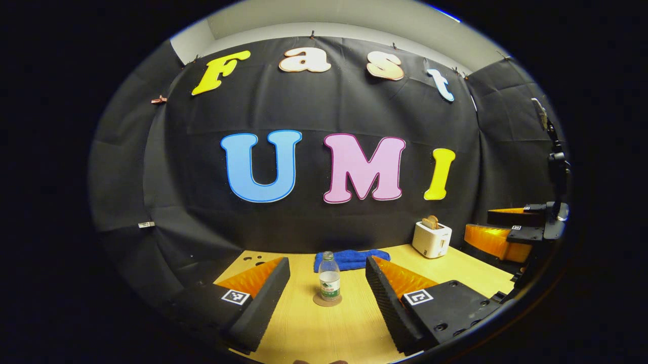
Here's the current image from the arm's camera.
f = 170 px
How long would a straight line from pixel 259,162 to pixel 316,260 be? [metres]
approx. 0.553 metres
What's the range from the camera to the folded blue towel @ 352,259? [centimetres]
approx. 68.2 centimetres
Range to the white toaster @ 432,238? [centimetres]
approx. 62.7 centimetres
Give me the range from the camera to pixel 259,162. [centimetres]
approx. 61.1 centimetres
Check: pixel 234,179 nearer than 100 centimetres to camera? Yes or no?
yes
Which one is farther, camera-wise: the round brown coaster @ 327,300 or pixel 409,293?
the round brown coaster @ 327,300
